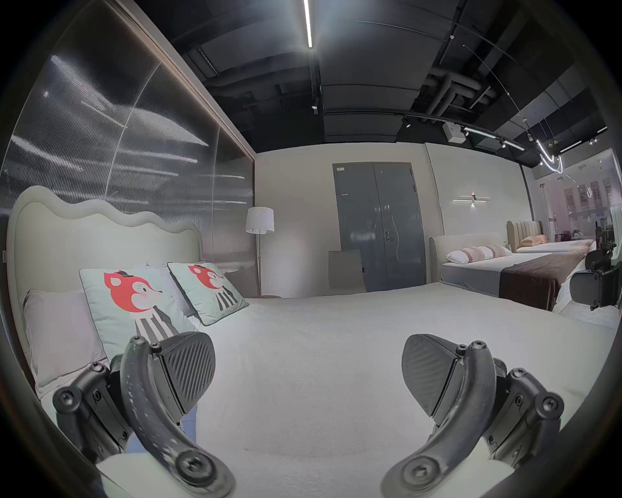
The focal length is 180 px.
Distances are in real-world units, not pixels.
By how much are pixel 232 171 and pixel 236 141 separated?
54.9 centimetres

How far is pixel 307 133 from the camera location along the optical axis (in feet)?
9.78

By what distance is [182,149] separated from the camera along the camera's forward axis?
124.7 centimetres

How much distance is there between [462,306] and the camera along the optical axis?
2.125 feet

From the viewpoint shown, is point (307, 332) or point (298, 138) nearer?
point (307, 332)

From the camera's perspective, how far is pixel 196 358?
0.258ft

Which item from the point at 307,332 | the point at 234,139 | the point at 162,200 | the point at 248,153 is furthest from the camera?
the point at 248,153

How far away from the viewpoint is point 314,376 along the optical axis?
391 millimetres

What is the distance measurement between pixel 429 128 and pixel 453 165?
3.102 feet

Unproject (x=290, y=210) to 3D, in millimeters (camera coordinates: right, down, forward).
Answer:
(-339, -623, 2934)

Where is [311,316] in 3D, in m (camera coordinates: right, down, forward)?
(0.002, 0.336, 0.882)

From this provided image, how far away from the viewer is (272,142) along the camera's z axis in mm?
3040

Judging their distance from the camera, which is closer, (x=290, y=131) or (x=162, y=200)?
(x=162, y=200)

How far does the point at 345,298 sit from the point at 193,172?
173.9cm

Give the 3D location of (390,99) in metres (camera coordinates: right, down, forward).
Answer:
(1.067, -2.011, 1.800)

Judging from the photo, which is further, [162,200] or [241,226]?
[241,226]

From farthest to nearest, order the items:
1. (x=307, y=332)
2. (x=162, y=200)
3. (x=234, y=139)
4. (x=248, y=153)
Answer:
(x=248, y=153) > (x=234, y=139) > (x=162, y=200) > (x=307, y=332)

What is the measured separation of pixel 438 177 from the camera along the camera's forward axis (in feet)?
8.97

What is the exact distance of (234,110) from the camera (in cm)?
277.6

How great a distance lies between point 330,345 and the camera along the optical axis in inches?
21.93

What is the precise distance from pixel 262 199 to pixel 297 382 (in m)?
2.96

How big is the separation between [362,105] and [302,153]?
52.73 inches

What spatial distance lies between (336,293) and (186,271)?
1358 mm
